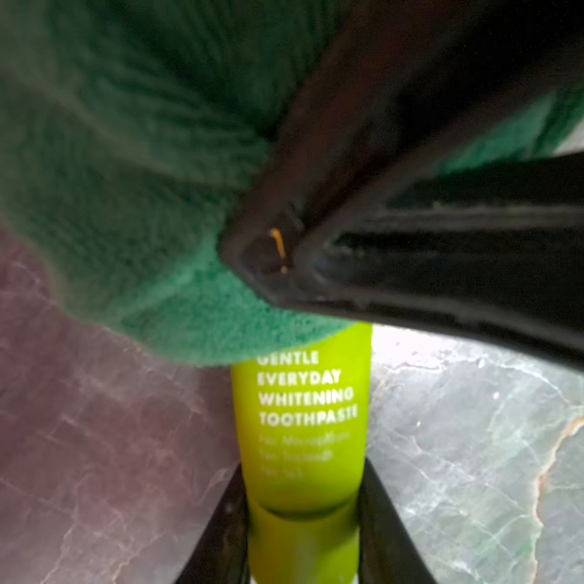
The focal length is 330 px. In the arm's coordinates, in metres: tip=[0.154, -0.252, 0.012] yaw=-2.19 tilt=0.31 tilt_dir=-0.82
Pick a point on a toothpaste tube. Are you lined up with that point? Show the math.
Toothpaste tube: at (302, 429)
Where the gripper would land: (303, 475)
Offset right in the image ≈ -0.001 m
Offset up in the image ≈ 0.026 m
Image right, in the arm's axes = (cos(yaw), sin(yaw)) = (cos(-2.19), sin(-2.19)) = (-0.580, -0.814)
Image up, in the arm's axes = (-sin(yaw), cos(yaw)) = (0.814, -0.580)
Move = offset right × image right + offset up × image up = -0.001 × (-0.580, -0.814) + 0.026 × (0.814, -0.580) = (0.022, -0.014) m
Goal = tip + move = (0.154, -0.252) + (0.022, -0.014) = (0.176, -0.266) m
Length of the move = √(0.022² + (-0.014)²) = 0.026 m
Lined up (within 0.02 m)? 0.026 ≥ 0.02, so no
